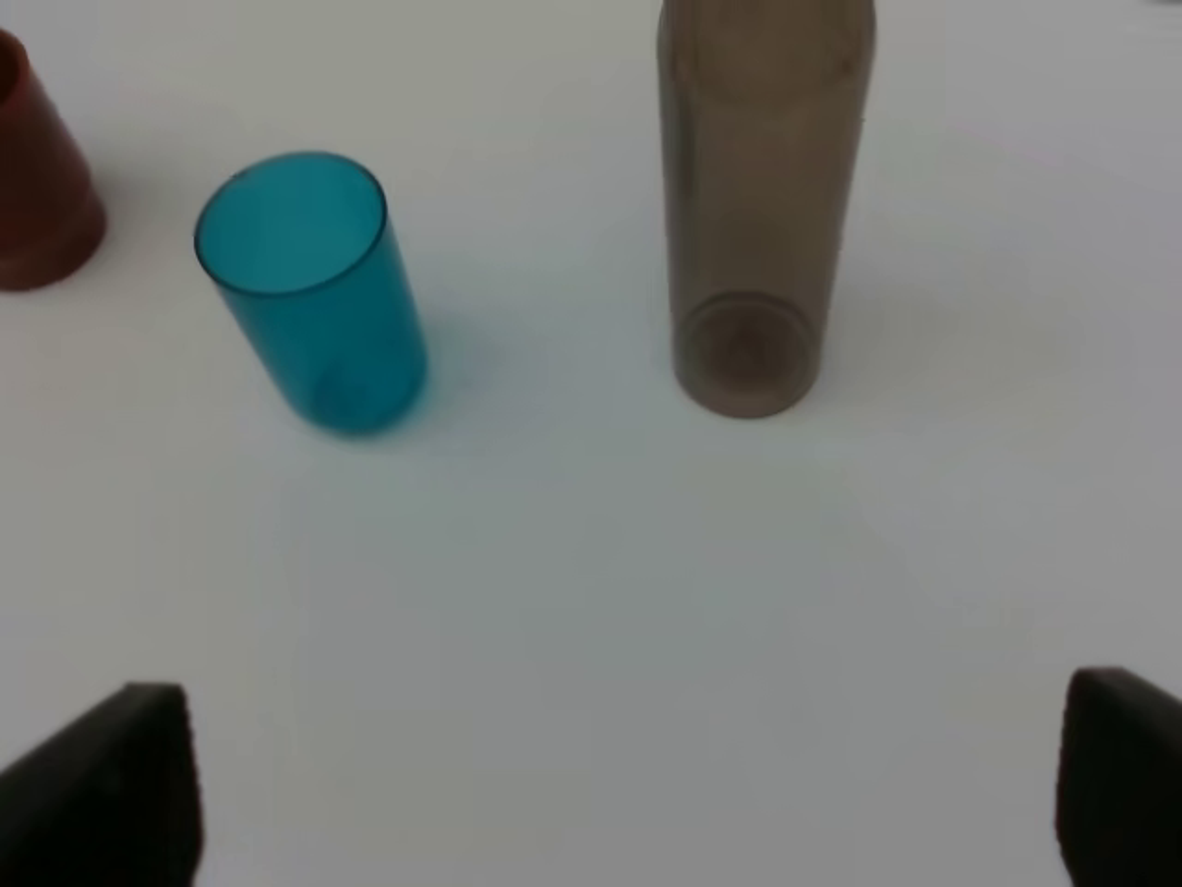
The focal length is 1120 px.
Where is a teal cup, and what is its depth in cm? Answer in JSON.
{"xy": [316, 294], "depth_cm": 38.4}
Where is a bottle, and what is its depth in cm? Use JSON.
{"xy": [756, 206], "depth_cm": 35.1}
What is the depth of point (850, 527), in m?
0.429
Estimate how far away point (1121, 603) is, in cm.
41.0
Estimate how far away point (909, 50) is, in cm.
56.3
